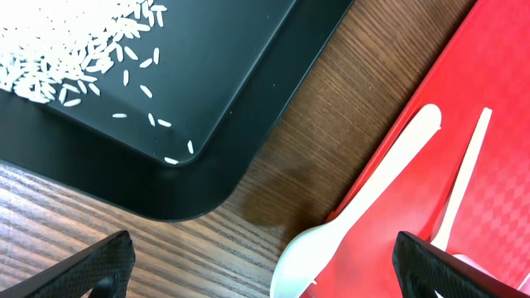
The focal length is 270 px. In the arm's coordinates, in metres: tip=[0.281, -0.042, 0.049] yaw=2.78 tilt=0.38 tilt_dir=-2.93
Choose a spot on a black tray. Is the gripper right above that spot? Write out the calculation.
Black tray: pixel (50, 145)
Where the gripper would land: (229, 182)
Offset right in the image ≈ -0.073 m
Offset up in the image ≈ 0.032 m
Image right, in the arm's axes = (cos(yaw), sin(yaw)) = (cos(2.78), sin(2.78)) = (-0.935, 0.354)
Image up, in the arm's axes = (-sin(yaw), cos(yaw)) = (-0.354, -0.935)
Move = offset right × image right + offset up × image up = -0.073 × (-0.935, 0.354) + 0.032 × (-0.354, -0.935) = (0.057, -0.056) m
Target = tip + move = (0.281, -0.042) + (0.057, -0.056) = (0.338, -0.098) m
Length of the move = √(0.057² + (-0.056)²) = 0.080 m
Lined up (within 0.02 m)? 0.080 ≥ 0.02, so no
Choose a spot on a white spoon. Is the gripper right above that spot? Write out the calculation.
White spoon: pixel (308, 253)
Where the gripper would land: (229, 182)
Offset right in the image ≈ 0.037 m
Offset up in the image ≈ -0.036 m
Image right, in the arm's axes = (cos(yaw), sin(yaw)) = (cos(2.78), sin(2.78)) = (-0.935, 0.354)
Image up, in the arm's axes = (-sin(yaw), cos(yaw)) = (-0.354, -0.935)
Move = offset right × image right + offset up × image up = 0.037 × (-0.935, 0.354) + (-0.036) × (-0.354, -0.935) = (-0.022, 0.047) m
Target = tip + move = (0.281, -0.042) + (-0.022, 0.047) = (0.259, 0.005) m
Length of the move = √((-0.022)² + 0.047²) = 0.052 m
Lined up (within 0.02 m)? 0.052 ≥ 0.02, so no
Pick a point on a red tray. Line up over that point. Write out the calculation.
Red tray: pixel (477, 79)
Where the gripper would land: (229, 182)
Offset right in the image ≈ 0.176 m
Offset up in the image ≈ 0.059 m
Image right, in the arm's axes = (cos(yaw), sin(yaw)) = (cos(2.78), sin(2.78)) = (-0.935, 0.354)
Image up, in the arm's axes = (-sin(yaw), cos(yaw)) = (-0.354, -0.935)
Move = offset right × image right + offset up × image up = 0.176 × (-0.935, 0.354) + 0.059 × (-0.354, -0.935) = (-0.185, 0.007) m
Target = tip + move = (0.281, -0.042) + (-0.185, 0.007) = (0.096, -0.035) m
Length of the move = √((-0.185)² + 0.007²) = 0.185 m
Lined up to begin with (within 0.02 m)? 0.185 ≥ 0.02, so no
